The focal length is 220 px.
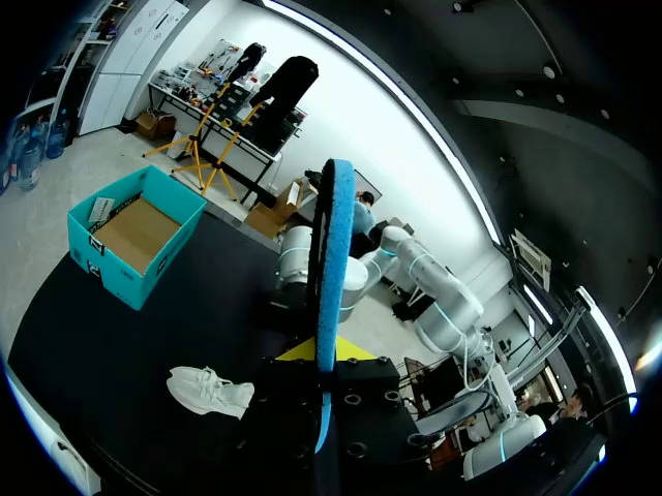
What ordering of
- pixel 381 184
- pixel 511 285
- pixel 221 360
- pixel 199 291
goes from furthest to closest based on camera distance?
pixel 511 285, pixel 381 184, pixel 199 291, pixel 221 360

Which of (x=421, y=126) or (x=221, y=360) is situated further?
(x=421, y=126)

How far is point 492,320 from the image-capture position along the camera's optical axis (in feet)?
17.142

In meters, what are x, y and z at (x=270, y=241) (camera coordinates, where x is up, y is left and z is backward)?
(0.062, 0.300, -1.090)

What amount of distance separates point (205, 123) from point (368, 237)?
2861 mm

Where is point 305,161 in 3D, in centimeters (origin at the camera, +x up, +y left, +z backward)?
(131.5, 33.6, -292.5)

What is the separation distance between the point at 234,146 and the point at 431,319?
327.4 centimetres

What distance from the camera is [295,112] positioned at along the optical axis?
226.4cm

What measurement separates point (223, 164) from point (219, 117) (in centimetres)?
89.6

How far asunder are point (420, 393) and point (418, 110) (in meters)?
2.974

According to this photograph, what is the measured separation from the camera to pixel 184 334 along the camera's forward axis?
17.85 inches

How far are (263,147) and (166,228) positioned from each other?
2137 millimetres

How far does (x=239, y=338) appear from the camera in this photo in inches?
22.78

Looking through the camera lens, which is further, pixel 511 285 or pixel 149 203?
pixel 511 285

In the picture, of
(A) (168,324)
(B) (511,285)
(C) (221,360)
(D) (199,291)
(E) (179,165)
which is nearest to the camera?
(A) (168,324)

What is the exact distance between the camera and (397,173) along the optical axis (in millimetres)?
3082

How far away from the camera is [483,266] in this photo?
4183 millimetres

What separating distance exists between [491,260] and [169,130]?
22.092 ft

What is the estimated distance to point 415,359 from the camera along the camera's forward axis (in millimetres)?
2994

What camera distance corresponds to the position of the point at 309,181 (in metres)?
2.732

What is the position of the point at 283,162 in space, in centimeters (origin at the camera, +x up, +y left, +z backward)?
(130.9, 65.2, -291.6)

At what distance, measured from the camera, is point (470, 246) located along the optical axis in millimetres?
3972
